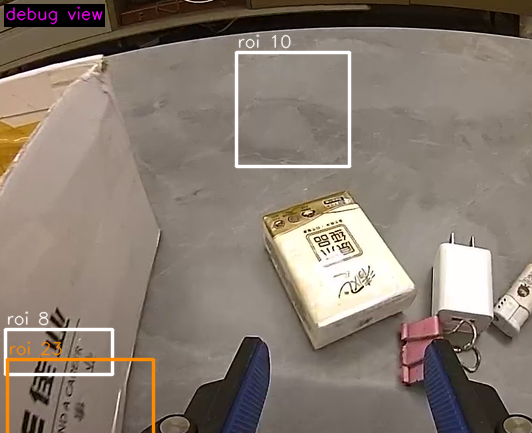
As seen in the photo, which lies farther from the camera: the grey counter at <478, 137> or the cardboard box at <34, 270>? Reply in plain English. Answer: I think the grey counter.
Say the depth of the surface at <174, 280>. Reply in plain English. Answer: It's 23.1 centimeters away.
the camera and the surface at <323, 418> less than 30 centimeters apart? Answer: Yep
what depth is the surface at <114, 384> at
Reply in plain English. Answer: The camera is 17.0 centimeters from the surface at <114, 384>.
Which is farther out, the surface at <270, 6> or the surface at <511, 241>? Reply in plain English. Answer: The more distant is the surface at <270, 6>.
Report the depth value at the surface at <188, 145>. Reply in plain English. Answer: The surface at <188, 145> sits about 31.6 centimeters away.
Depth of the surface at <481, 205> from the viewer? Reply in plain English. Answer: 24.9 centimeters from the camera.
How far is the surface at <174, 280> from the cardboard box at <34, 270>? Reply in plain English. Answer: 11.8 centimeters or so.
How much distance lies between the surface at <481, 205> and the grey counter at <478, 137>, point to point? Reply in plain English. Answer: My estimate is 8.3 centimeters.
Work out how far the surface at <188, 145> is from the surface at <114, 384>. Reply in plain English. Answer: Approximately 19.6 centimeters.
